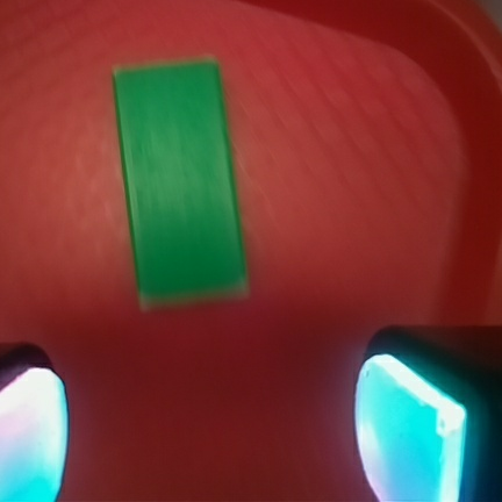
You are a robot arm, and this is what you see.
### longest dimension the green block near (181, 196)
0.070 metres

### How far away does the red tray near (385, 119) sit from the point where this was shot?
0.127 metres

### Does the green block near (181, 196) measure less than 0.06 metres from side to side?
yes

